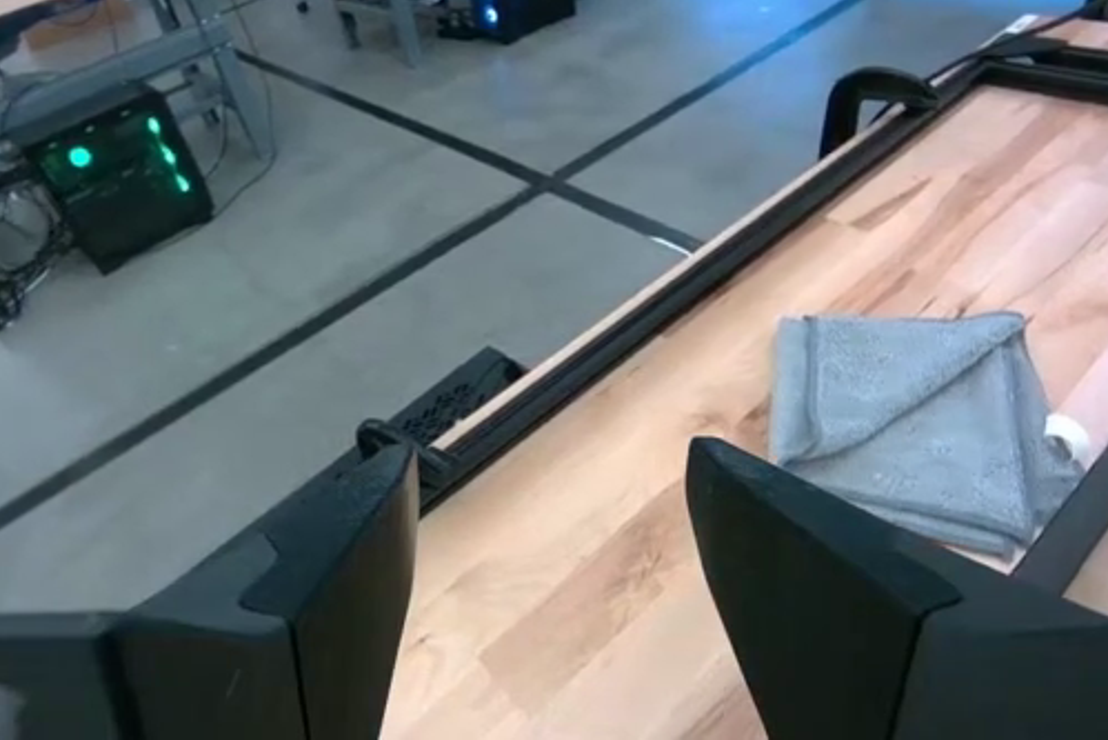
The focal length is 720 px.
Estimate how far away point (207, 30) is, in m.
2.624
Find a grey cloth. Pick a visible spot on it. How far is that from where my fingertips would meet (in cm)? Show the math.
Where the fingertips would meet: pixel (549, 473), depth: about 11.0 cm
Grey cloth: pixel (907, 396), depth: about 43.9 cm
Ahead = object depth - fingertip depth = 43.9 - 11.0 = 32.9 cm
Right of the fingertips: about 25.0 cm
Down from the fingertips: about 1.1 cm
Total distance = sqrt(ahead^2 + right^2 + down^2) = sqrt(32.9^2 + 25.0^2 + 1.1^2) = 41.3 cm
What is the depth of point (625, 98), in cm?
275.3
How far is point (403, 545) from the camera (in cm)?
9.4
